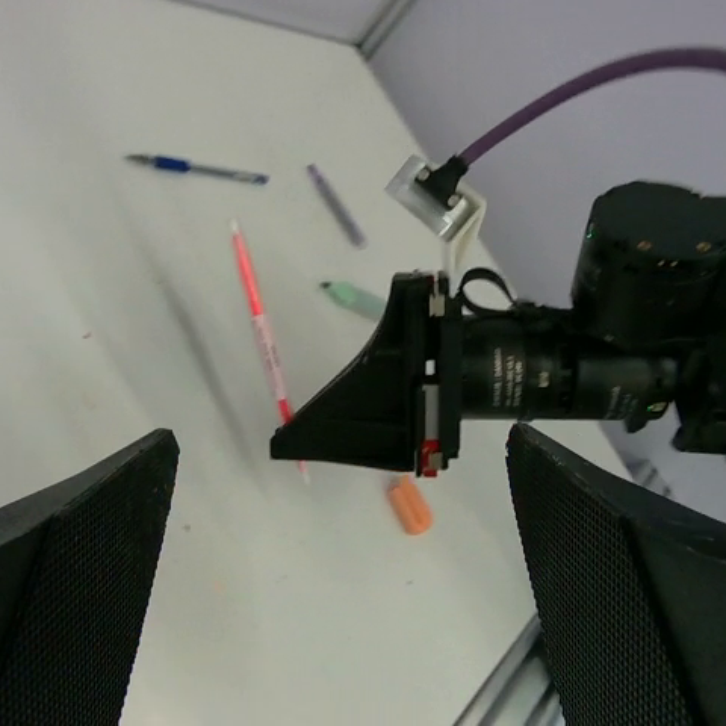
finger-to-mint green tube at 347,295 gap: 41 centimetres
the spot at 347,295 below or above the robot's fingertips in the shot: Above
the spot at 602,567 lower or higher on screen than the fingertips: Lower
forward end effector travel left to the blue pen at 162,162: 36 centimetres
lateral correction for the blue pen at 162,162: Left
